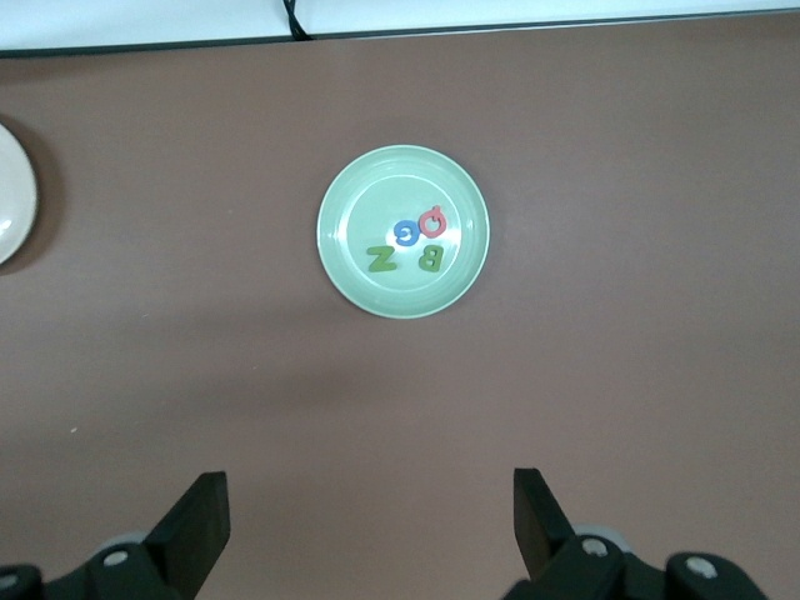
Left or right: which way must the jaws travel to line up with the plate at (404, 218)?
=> Right!
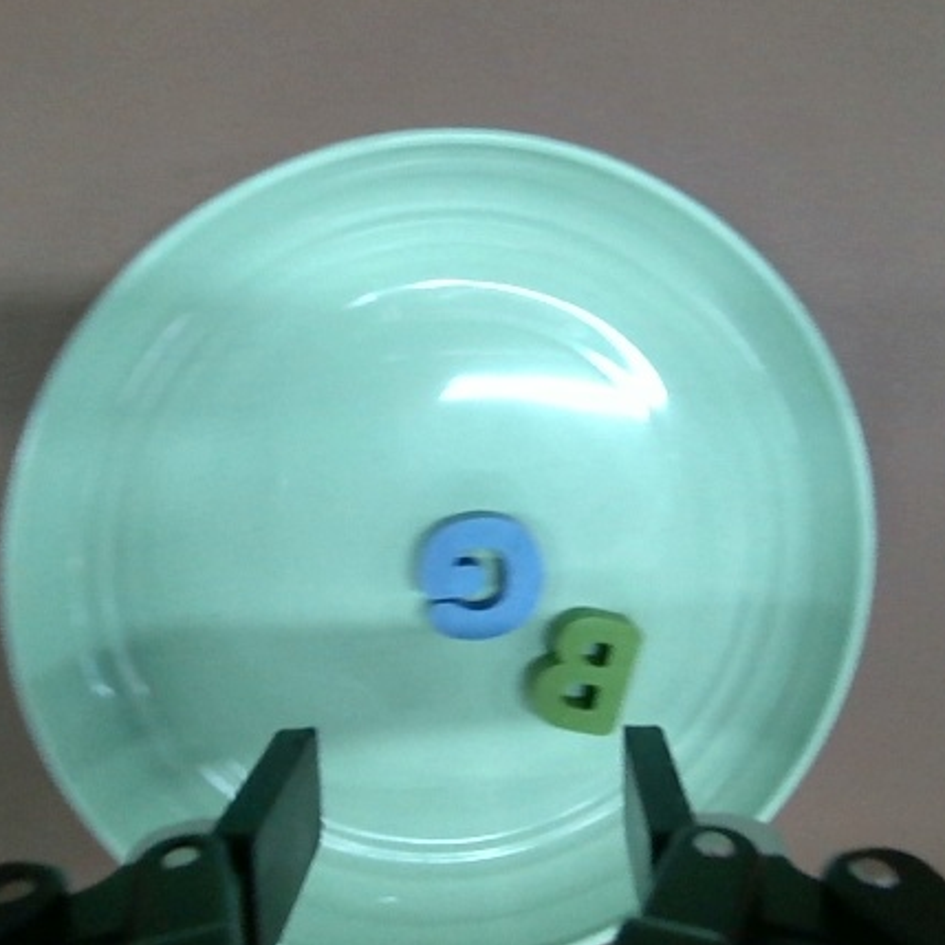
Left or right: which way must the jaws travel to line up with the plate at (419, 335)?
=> Left!
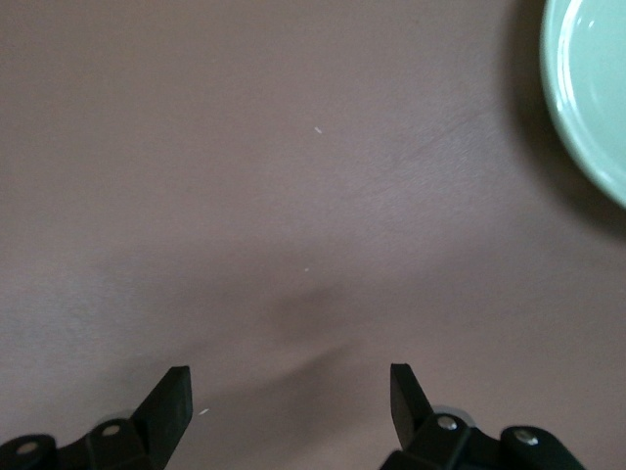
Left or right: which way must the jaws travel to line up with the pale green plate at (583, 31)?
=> Right!
